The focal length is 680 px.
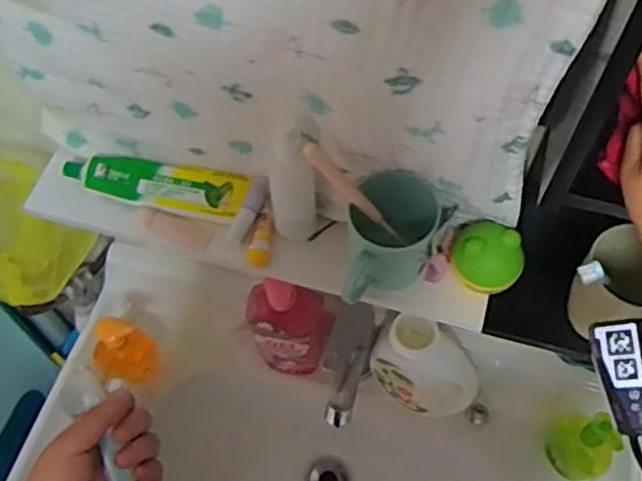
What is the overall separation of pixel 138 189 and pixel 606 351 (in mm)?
488

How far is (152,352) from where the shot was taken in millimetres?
983

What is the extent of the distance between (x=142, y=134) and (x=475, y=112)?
37.1 centimetres

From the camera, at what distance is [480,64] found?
1.546ft

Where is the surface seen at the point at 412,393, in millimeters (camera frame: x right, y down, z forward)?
(123, 205, 903)

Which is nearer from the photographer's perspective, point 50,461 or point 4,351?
point 50,461

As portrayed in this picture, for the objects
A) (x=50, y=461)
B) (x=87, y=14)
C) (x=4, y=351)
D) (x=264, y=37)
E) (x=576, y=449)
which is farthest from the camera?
(x=4, y=351)

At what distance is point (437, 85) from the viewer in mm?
495

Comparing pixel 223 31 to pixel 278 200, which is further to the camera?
pixel 278 200

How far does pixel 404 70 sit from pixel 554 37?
4.31 inches

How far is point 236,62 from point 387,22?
0.480 ft

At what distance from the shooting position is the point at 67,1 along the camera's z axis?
0.56 m

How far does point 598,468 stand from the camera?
2.932 ft

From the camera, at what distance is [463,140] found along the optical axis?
0.53 metres

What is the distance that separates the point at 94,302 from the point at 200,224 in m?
0.40

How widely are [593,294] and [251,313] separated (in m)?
0.43

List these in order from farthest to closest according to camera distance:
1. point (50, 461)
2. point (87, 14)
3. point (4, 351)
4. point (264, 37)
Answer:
1. point (4, 351)
2. point (87, 14)
3. point (264, 37)
4. point (50, 461)

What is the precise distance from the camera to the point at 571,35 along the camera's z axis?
16.62 inches

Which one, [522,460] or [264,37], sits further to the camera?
[522,460]

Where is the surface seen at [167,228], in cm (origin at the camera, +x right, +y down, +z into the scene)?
(-16.0, -1.3, 70.2)

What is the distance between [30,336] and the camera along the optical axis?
129.6cm

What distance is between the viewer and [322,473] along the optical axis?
1.04 metres

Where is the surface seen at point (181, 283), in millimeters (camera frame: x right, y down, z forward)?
(-209, 64, 1014)
